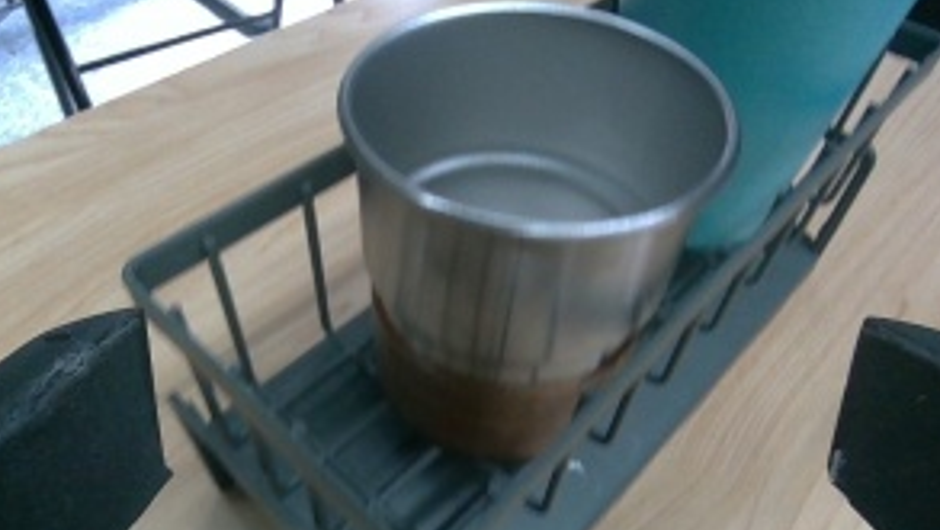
Pick the item nearer the photo's right edge: the teal cup at 787,1 or the metal cup at 540,130?
the teal cup
Sweeping upward from the bottom border of the picture, would the metal cup at 540,130 be reached after the teal cup at 787,1?
no
Suppose someone exchanges the positions of the metal cup at 540,130 and the teal cup at 787,1; where would the metal cup at 540,130 sit relative to the teal cup at 787,1 in the photo, left or right?
right
